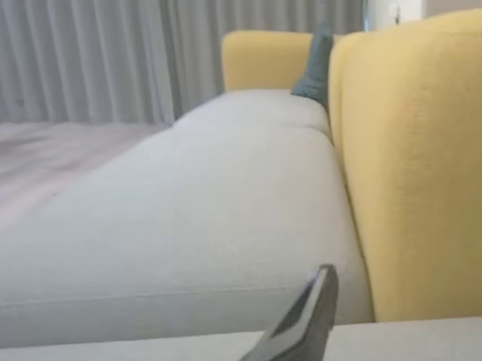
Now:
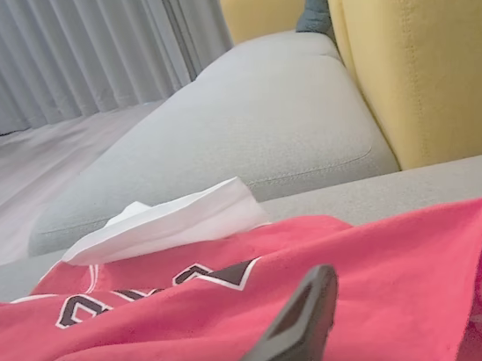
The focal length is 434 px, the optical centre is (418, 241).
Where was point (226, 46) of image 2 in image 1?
[217, 87]
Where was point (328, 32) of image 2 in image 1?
[323, 104]
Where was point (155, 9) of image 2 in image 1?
[154, 36]
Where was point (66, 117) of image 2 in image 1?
[32, 119]
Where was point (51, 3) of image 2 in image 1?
[48, 7]
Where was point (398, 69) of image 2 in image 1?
[389, 206]
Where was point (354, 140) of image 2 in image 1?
[326, 256]
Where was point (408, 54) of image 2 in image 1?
[403, 196]
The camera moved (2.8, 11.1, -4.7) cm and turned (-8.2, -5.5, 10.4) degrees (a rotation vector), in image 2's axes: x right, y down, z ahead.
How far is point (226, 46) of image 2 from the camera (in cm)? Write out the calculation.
In image 1: (217, 87)
Lens distortion: small
Without the rotation = (217, 87) rotated by (8.2, 5.5, -10.4) degrees = (226, 58)
Parallax in y = 58 − 46 = 12 px
Pixels from centre = 58 − 241 = -183 px
Depth = (focal length × move down − pixels from centre × move ahead) ÷ parallax = (434 × 11.1 − (-183) × (-4.7)) ÷ 12 = (4817.4 − 860.1) ÷ 12 = 3957.3 ÷ 12 = 329.8 cm
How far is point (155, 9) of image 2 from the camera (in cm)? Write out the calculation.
In image 1: (154, 36)
Lens distortion: too large to triangulate
Depth by eye ≈ 308.5 cm
